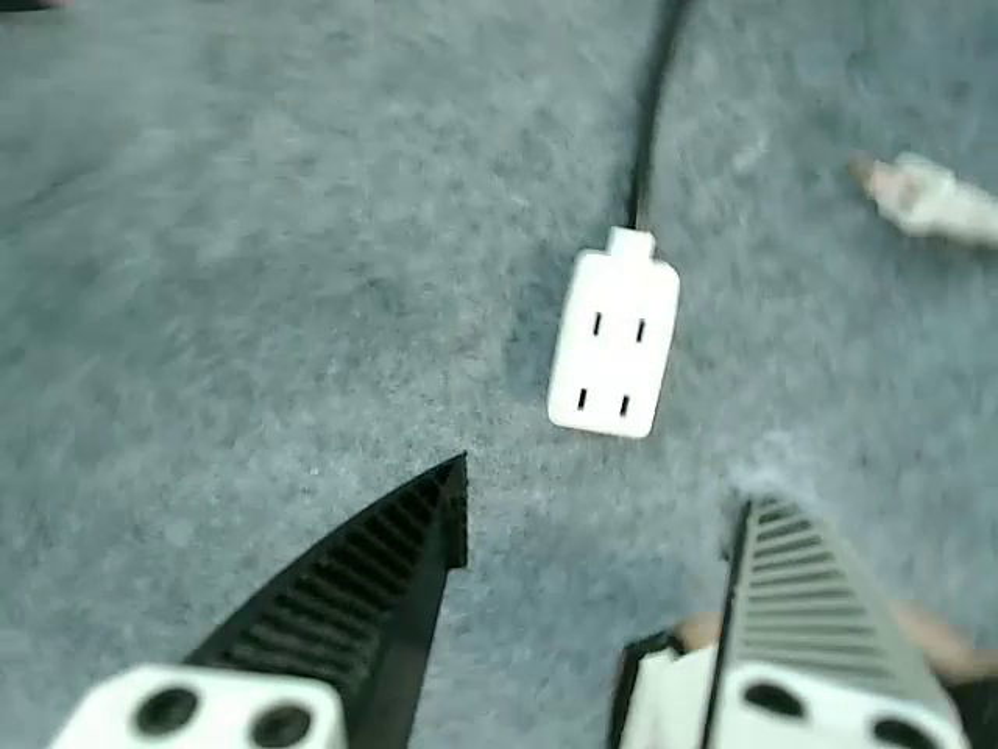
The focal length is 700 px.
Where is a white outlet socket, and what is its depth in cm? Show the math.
Location: (613, 345)
Endpoints: (593, 430), (638, 231)
Span in the image = √((638 − 593)² + (430 − 231)²) = 204 px
Physical span ≈ 5.6 cm
Distance from the camera = focal length × physical span / span in the image = 700 × 5.6 / 204 = 19.2 cm
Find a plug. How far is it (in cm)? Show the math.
Location: (936, 203)
Endpoints: (918, 237), (931, 160)
Span in the image = √((931 − 918)² + (237 − 160)²) = 78 px
Physical span ≈ 2.0 cm
Distance from the camera = focal length × physical span / span in the image = 700 × 2.0 / 78 = 17.9 cm
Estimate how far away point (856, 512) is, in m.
0.216
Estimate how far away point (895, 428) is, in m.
0.208
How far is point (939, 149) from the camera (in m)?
0.186
